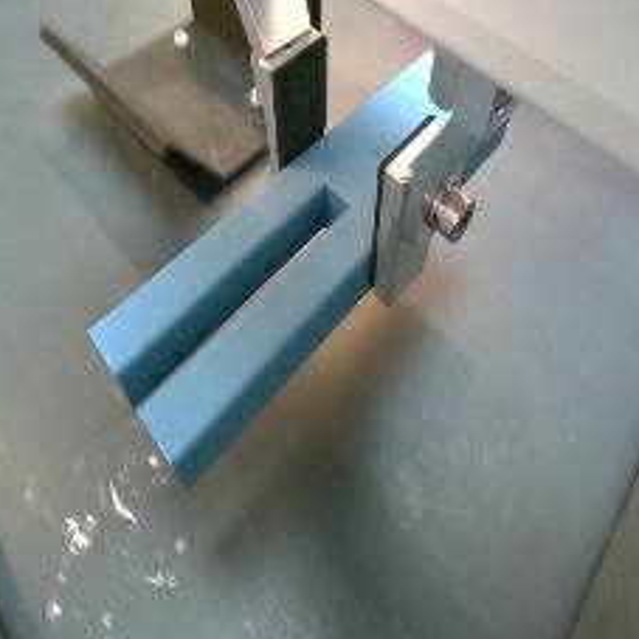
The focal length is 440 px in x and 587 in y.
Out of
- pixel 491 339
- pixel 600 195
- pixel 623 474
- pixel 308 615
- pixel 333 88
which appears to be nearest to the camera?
pixel 308 615

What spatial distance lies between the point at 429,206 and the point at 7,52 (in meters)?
0.328

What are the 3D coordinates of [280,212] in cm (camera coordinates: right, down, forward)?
(-1.3, -2.7, 14.6)

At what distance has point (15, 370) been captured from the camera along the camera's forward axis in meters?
0.186

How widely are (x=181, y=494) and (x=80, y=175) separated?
0.158 m

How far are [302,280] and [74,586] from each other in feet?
0.357

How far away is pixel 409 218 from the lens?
4.73 inches

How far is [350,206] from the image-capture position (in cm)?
14.7

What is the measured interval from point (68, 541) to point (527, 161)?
10.23 inches

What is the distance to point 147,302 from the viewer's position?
12.8 cm

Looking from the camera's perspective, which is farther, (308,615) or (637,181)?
(637,181)

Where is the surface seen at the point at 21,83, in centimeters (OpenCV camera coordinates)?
(-19.6, -11.7, 28.5)

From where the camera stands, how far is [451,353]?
189 millimetres

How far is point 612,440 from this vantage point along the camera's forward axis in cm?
17.0

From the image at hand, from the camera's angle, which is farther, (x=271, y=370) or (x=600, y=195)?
(x=600, y=195)

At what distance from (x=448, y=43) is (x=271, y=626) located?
0.441 feet

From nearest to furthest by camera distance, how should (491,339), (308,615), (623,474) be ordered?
1. (308,615)
2. (623,474)
3. (491,339)

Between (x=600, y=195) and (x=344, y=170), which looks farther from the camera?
(x=600, y=195)

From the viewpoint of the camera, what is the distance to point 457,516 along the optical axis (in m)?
0.158

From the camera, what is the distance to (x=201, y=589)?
147 mm

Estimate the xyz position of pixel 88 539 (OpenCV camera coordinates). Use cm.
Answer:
(-8.1, 5.8, 15.5)

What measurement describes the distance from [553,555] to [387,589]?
5.9 centimetres

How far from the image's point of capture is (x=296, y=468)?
0.166m
